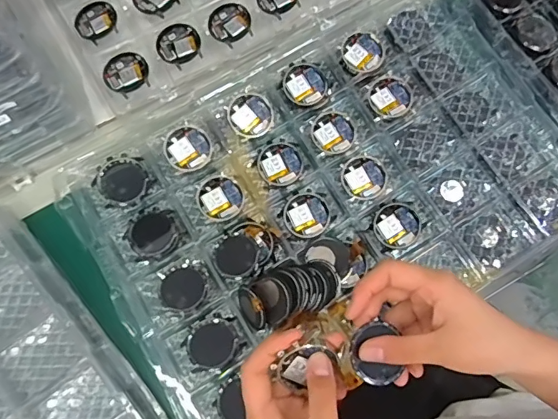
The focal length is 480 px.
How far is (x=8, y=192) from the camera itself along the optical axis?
1.644 feet

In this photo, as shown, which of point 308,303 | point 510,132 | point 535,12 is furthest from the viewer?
point 535,12

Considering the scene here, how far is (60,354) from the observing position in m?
0.448

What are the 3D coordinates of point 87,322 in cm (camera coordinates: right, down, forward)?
(-17.2, 10.3, 45.1)

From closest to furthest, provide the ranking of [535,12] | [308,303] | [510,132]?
1. [308,303]
2. [510,132]
3. [535,12]

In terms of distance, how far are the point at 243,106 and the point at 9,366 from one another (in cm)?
31.7

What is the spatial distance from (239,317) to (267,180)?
13.6 centimetres

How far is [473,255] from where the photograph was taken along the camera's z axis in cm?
43.7

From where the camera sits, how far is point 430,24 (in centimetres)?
50.7

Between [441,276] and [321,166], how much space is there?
0.190 metres

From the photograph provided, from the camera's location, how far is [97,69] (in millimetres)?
492

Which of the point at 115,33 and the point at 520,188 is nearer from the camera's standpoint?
the point at 520,188

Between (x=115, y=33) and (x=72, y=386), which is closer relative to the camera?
(x=72, y=386)

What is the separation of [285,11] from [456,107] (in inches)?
8.10

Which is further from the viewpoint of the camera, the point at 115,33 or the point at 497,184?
the point at 115,33

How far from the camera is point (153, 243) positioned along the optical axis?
0.449 m

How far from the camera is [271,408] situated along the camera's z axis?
0.327 meters

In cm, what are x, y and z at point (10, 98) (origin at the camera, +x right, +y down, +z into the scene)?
(-21.4, -8.9, 40.5)

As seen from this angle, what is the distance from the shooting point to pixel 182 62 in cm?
49.8

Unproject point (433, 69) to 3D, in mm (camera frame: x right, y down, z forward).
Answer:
(165, -150, 494)

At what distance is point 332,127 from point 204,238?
0.552ft

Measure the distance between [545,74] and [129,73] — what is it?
1.424ft

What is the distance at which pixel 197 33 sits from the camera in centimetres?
50.1
